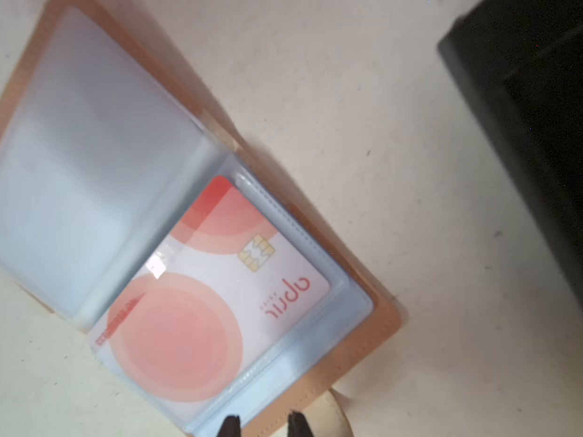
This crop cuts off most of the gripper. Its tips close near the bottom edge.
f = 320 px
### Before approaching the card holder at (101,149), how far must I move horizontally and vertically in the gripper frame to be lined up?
left: 2.2 in, then up: 2.6 in

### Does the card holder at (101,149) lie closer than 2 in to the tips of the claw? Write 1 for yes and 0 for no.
0

